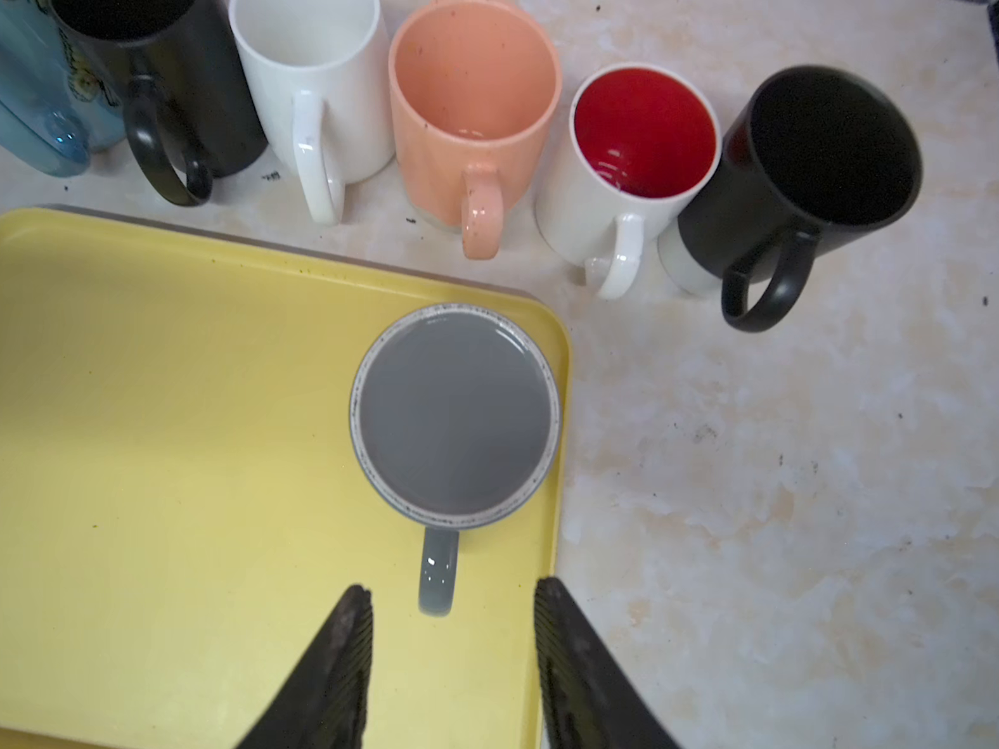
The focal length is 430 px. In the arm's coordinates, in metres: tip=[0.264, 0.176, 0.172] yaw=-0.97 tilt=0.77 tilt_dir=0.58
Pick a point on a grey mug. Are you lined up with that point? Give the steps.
Grey mug: pixel (457, 410)
Spot straight below the gripper: (443, 560)
Gap right in the picture ≈ 0.005 m
Gap up in the picture ≈ 0.049 m
Picture right, in the arm's axes = (cos(yaw), sin(yaw)) = (cos(-0.97), sin(-0.97)) = (0.565, -0.825)
Picture up, in the arm's axes = (-sin(yaw), cos(yaw)) = (0.825, 0.565)
Move = gap right × picture right + gap up × picture up = 0.005 × (0.565, -0.825) + 0.049 × (0.825, 0.565) = (0.043, 0.024) m
Target = tip + move = (0.264, 0.176) + (0.043, 0.024) = (0.307, 0.200) m
Length of the move = √(0.043² + 0.024²) = 0.049 m
Lined up (within 0.02 m)? 0.049 ≥ 0.02, so no
